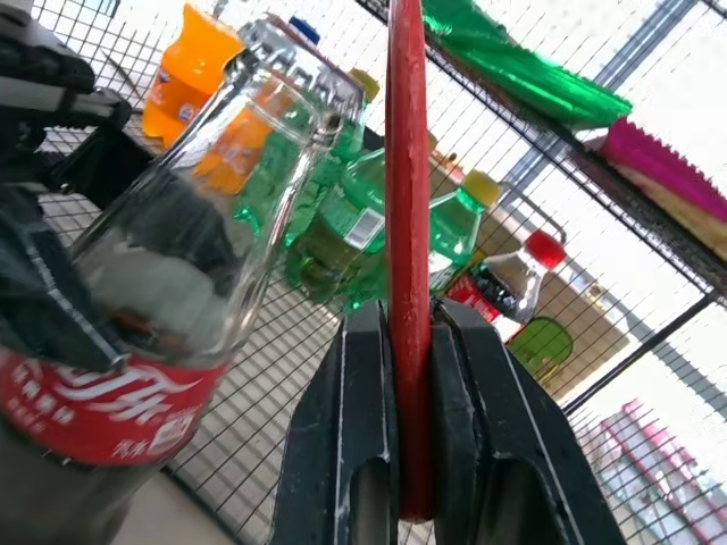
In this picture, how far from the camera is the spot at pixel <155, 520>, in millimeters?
191 mm
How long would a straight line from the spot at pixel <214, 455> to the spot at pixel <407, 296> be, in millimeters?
206 mm
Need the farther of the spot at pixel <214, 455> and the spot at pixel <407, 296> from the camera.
the spot at pixel <214, 455>
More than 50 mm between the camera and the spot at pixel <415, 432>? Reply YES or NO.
YES
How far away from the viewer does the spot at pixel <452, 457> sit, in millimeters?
60 mm
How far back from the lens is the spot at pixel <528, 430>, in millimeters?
60 mm
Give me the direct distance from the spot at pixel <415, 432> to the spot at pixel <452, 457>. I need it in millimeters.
9 mm
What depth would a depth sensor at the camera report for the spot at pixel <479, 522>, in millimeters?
61 mm
